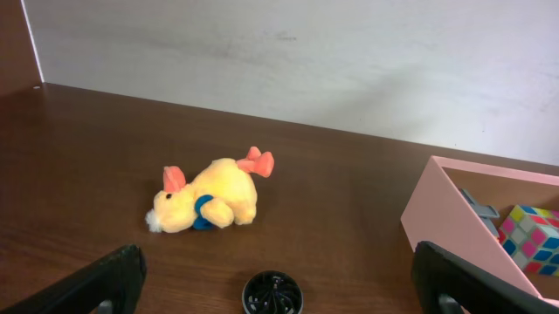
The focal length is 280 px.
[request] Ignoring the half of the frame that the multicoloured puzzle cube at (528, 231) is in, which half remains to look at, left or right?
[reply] left
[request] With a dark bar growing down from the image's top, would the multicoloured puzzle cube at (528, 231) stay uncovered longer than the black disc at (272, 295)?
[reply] no
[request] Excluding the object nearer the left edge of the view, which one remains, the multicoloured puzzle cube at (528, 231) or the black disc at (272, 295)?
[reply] the multicoloured puzzle cube
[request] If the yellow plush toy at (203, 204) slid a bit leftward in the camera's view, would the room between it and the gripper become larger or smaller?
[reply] larger
